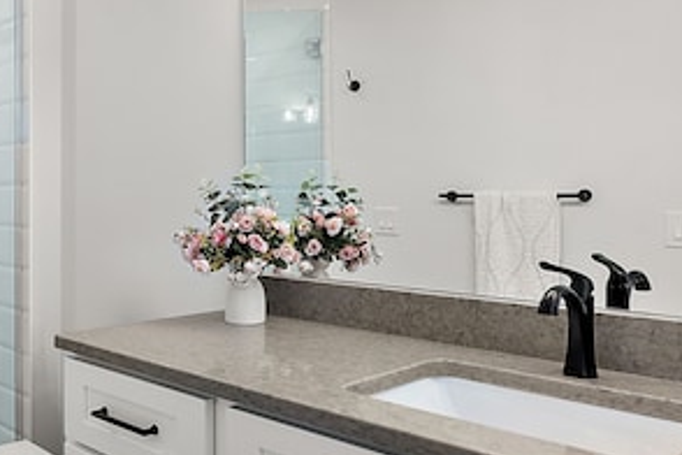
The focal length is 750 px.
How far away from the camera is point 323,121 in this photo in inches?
74.3

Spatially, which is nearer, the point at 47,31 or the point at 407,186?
the point at 407,186

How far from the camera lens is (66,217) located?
2.61 metres

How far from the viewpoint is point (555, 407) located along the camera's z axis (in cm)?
138

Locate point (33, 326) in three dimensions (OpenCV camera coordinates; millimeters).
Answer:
(-1093, 357, 2561)

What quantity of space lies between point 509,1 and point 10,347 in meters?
2.03

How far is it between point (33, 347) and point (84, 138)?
769mm

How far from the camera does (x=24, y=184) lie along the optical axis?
2556 millimetres

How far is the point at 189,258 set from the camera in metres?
1.83

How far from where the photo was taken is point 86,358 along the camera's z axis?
1.56 m

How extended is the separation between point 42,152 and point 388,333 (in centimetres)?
151

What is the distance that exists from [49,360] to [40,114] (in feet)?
2.91

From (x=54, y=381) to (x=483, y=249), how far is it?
5.50 ft

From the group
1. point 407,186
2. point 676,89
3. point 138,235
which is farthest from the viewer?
point 138,235

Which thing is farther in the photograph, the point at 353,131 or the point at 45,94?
the point at 45,94

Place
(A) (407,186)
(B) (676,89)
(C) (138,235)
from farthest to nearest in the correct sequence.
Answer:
(C) (138,235) → (A) (407,186) → (B) (676,89)

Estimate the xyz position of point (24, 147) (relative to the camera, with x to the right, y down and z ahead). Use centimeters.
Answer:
(-114, -29, 255)

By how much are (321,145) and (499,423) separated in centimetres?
78

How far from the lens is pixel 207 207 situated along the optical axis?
206 cm

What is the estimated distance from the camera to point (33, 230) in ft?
8.39

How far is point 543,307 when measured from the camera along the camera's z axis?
135cm

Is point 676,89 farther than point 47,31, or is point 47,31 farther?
point 47,31

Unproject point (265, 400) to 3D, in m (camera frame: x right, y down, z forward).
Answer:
(-0.12, 0.27, 1.21)
